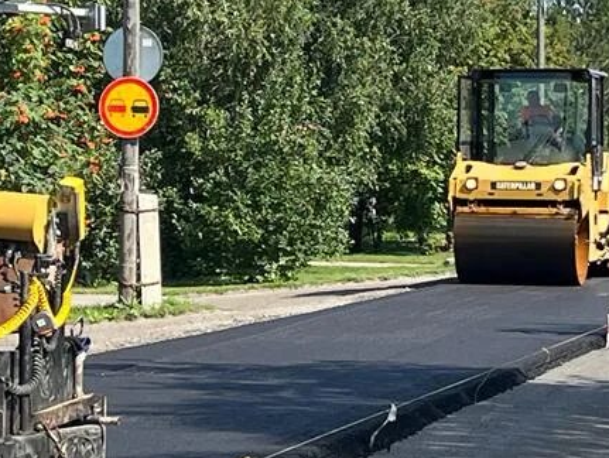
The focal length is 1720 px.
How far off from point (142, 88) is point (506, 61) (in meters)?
28.9

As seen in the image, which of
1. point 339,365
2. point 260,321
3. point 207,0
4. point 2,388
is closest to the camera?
point 2,388

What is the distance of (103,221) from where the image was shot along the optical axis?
971 inches

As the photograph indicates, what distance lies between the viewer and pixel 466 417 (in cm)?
1112

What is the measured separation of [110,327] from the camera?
17.2 metres

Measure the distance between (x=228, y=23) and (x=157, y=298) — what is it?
1009 centimetres

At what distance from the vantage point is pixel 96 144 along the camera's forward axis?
899 inches

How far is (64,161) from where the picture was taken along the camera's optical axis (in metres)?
19.4

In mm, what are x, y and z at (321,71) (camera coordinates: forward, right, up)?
(34553, 342, 3171)

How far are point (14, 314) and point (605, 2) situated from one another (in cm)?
4543

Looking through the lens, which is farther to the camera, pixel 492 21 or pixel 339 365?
pixel 492 21

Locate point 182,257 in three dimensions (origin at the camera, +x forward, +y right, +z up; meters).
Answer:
(27.70, -1.95, -0.46)

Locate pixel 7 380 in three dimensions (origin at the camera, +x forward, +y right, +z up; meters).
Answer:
(6.02, -1.03, -0.53)

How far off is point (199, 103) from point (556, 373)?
15713 millimetres

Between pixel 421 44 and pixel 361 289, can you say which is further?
pixel 421 44

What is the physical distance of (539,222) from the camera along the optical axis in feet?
71.7

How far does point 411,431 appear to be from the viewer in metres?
10.5

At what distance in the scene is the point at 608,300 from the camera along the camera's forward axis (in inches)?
800

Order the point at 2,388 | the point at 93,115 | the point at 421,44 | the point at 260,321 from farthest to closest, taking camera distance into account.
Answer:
the point at 421,44, the point at 93,115, the point at 260,321, the point at 2,388

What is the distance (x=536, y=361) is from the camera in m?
13.9

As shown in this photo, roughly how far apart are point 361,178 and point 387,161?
3.94 m

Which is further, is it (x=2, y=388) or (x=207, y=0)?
(x=207, y=0)

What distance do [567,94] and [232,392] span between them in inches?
496
